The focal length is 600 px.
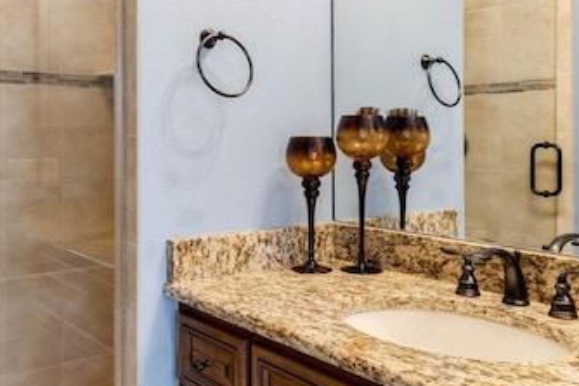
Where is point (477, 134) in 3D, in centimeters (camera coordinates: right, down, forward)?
(45, -15, 151)

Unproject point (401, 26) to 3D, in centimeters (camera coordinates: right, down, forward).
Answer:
(31, -47, 169)

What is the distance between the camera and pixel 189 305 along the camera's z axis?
4.28 ft

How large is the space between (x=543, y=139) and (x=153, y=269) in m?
0.91

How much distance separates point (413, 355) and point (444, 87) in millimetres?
855

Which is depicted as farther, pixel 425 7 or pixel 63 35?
pixel 63 35

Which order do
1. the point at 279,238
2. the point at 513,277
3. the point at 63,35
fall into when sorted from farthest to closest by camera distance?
the point at 63,35
the point at 279,238
the point at 513,277

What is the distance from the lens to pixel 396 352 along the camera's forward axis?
37.9 inches

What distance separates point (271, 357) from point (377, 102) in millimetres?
823

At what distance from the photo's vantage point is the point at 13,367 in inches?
80.3

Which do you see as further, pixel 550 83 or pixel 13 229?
pixel 13 229

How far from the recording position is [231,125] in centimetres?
145

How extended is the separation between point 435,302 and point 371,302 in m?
0.13

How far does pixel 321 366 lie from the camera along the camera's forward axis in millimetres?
1020

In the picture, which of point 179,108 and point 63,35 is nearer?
point 179,108

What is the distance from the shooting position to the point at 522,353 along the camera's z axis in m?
1.15

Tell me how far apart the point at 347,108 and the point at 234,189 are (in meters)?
0.42

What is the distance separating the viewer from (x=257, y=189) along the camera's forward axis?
1.51 m

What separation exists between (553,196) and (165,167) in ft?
2.76

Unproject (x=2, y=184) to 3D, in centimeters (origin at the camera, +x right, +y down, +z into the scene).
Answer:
(-98, -3, 195)

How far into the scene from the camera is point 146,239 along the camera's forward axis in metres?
1.32

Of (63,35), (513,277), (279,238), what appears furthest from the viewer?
(63,35)

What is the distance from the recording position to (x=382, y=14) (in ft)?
5.57
